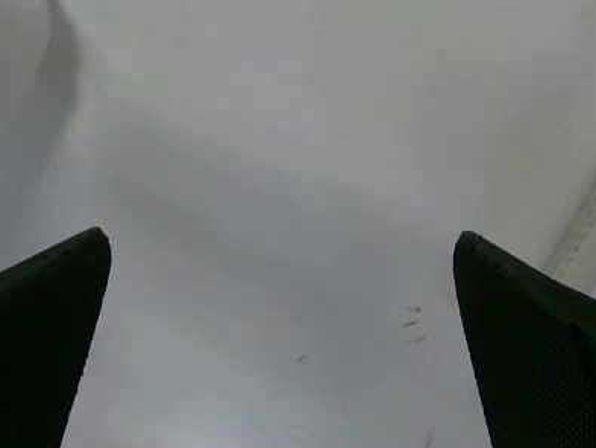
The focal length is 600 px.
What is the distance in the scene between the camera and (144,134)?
36.9 cm

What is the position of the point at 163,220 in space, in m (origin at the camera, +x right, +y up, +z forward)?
(-0.085, 0.002, 0.379)

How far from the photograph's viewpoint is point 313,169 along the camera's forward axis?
39.9cm

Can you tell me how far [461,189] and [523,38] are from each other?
122 mm

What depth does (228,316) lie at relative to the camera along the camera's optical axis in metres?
0.40

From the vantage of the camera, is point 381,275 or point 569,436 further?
point 381,275

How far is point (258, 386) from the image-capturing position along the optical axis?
16.12 inches

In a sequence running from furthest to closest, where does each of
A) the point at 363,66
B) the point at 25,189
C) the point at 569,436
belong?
1. the point at 363,66
2. the point at 25,189
3. the point at 569,436

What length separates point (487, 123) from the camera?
0.43 meters

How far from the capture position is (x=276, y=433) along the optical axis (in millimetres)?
417

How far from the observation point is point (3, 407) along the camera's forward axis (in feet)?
0.33

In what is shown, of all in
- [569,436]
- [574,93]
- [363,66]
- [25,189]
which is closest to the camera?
[569,436]

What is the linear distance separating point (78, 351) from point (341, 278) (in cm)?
29.2

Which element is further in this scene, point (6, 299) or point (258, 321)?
point (258, 321)

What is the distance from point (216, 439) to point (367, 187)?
7.69 inches

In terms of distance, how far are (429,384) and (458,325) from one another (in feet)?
0.16

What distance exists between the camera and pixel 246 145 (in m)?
0.39

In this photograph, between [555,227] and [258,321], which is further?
[555,227]

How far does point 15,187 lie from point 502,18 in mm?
349

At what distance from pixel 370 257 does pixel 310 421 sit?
4.70 inches

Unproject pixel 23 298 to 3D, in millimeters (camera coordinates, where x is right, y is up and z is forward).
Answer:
(-48, -13, 106)

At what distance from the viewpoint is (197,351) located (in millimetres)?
396

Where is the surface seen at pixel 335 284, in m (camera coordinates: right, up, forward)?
(0.026, -0.041, 0.414)
